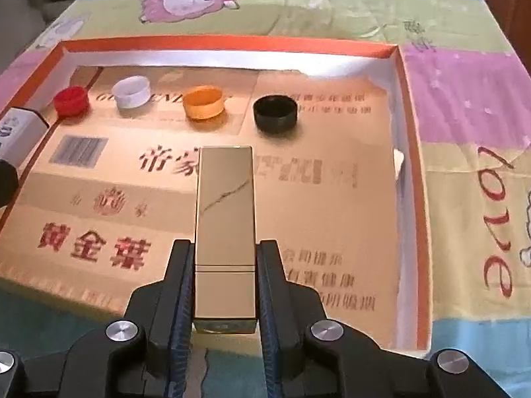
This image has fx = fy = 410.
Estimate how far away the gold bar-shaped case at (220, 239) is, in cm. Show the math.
Real size ≈ 1.8 cm
Edge pixels: (194, 239), (255, 239)
Apparent size = 255 − 194 = 61 px
Distance from the camera = focal length × real size ÷ apparent size = 410 × 1.8 ÷ 61 = 12.1 cm
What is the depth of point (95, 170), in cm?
26.8
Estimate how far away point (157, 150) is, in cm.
27.2
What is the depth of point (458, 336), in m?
0.166
